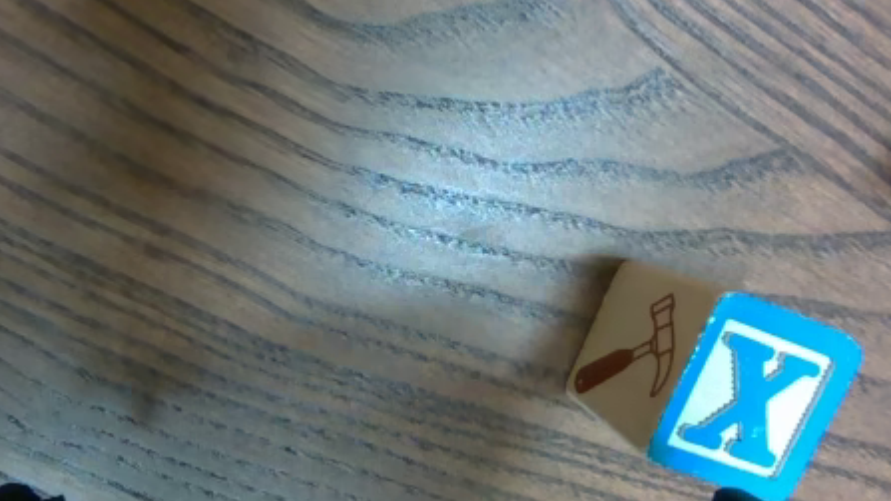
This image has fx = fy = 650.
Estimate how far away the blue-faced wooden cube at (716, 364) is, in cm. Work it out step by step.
Real size ≈ 3.0 cm
Endpoints: (675, 467), (745, 295)
Apparent size = √((745 - 675)² + (467 - 295)²) = 186 px
Depth = focal length × real size / apparent size = 650 × 3.0 / 186 = 10.5 cm
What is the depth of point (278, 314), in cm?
12.4
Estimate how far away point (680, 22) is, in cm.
12.3
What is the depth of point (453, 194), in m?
0.124
